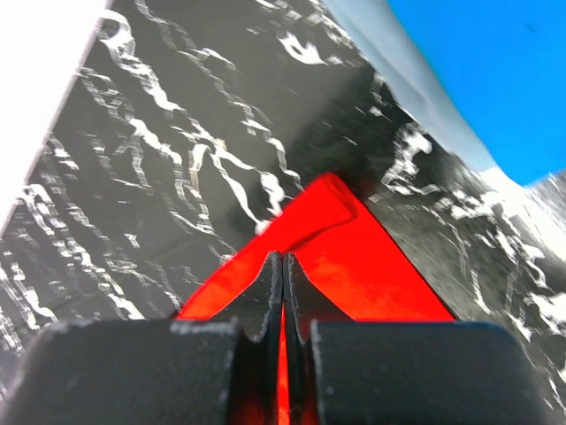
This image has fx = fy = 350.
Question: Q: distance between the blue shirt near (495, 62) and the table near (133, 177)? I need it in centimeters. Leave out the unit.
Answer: 27.4

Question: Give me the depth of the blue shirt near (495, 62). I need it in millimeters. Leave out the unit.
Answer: 114

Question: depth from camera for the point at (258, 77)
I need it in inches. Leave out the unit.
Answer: 8.8

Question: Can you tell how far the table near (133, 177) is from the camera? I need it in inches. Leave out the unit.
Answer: 11.7

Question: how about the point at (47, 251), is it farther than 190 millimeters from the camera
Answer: yes

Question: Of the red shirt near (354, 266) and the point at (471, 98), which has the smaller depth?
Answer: point at (471, 98)

